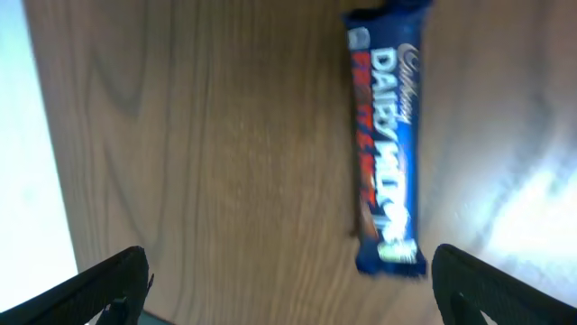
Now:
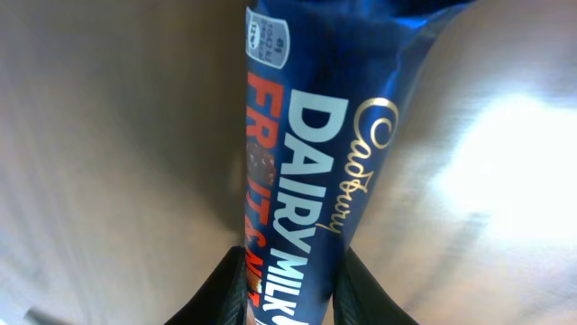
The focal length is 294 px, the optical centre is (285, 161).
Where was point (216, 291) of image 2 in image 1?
on the gripper
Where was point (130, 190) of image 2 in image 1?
[247, 159]
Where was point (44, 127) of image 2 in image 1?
[207, 124]
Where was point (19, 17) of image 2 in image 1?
[217, 67]
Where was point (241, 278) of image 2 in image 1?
on the gripper
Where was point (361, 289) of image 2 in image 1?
on the gripper
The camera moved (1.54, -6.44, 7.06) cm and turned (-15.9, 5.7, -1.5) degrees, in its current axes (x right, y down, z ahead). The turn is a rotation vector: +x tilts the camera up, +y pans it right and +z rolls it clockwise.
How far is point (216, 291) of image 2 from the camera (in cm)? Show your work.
Same point in image 1: it moves with the camera, so can't triangulate
Depth by eye ≈ 6.5 cm
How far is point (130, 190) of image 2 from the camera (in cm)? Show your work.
Same point in image 1: (247, 159)
Lens distortion: small
With the camera's turn undone = (247, 159) rotated by (15.9, -5.7, 1.5) degrees = (215, 73)
Disparity in y = 73 - 190 = -117 px
Pixels from centre = 73 - 161 = -88 px
Depth = (focal length · move down - pixels from centre · move ahead) / disparity = (294 · (-6.44) - (-88) · 7.06) / (-117) = (-1893.36 - (-621.28)) / (-117) = -1272.08 / (-117) = 10.9 cm
